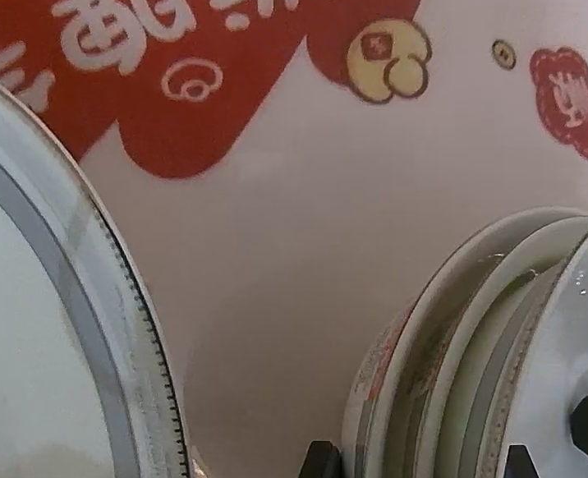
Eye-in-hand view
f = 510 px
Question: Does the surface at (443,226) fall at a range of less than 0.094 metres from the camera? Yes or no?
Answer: no

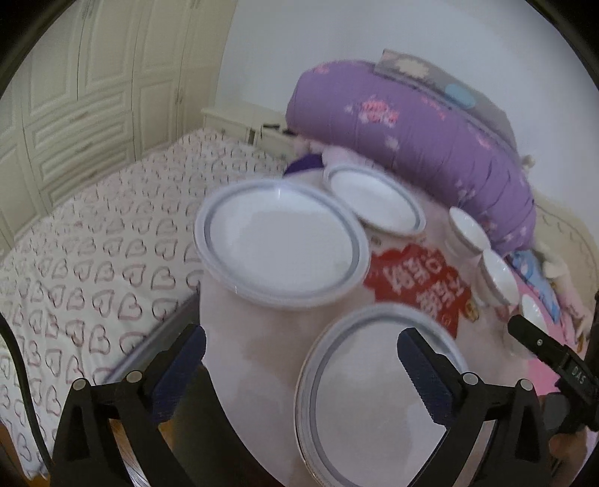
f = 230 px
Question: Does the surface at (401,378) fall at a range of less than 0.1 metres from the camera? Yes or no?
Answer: no

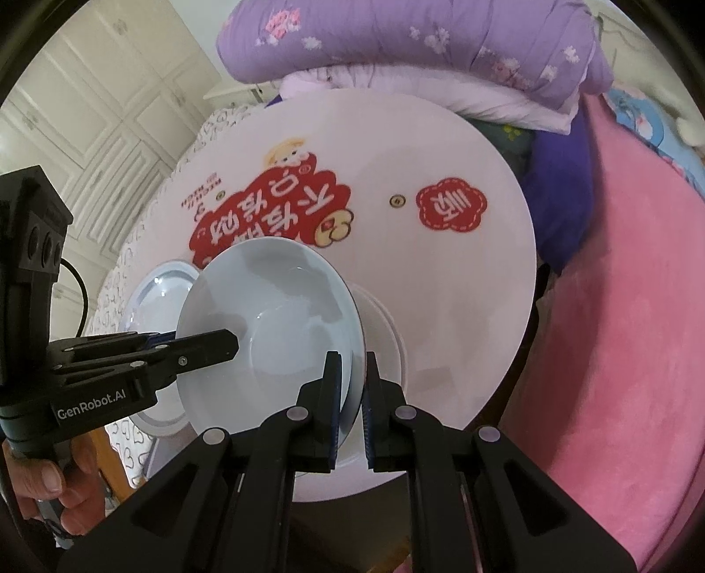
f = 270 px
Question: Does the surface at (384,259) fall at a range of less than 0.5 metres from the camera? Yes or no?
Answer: yes

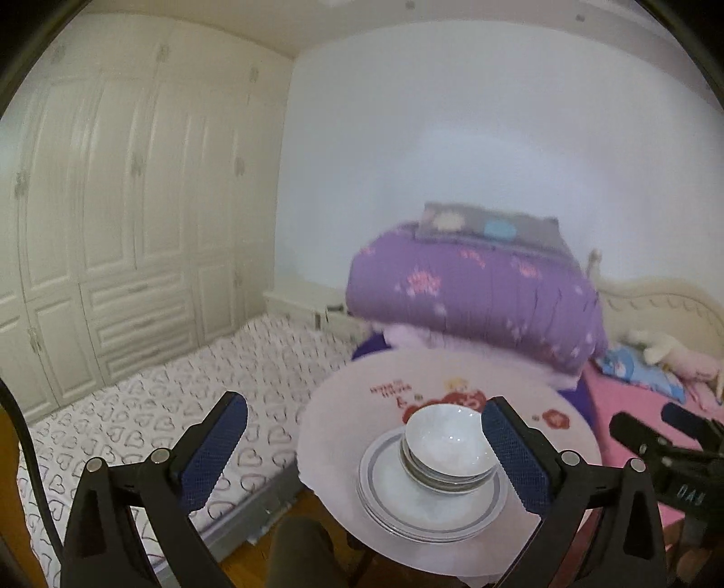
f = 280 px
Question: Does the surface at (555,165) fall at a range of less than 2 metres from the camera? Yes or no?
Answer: yes

